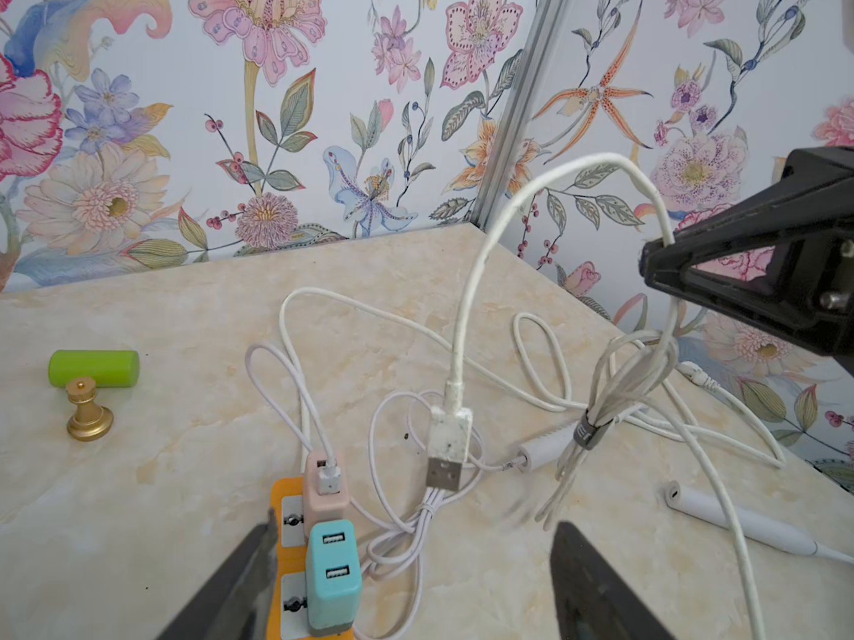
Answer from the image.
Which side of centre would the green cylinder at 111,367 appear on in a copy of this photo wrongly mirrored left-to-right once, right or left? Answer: Right
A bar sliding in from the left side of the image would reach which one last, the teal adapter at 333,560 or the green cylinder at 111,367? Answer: The teal adapter
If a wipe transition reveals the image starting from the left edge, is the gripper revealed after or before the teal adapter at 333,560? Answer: After
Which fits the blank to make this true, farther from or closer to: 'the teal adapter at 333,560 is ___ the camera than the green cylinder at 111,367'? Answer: Closer to
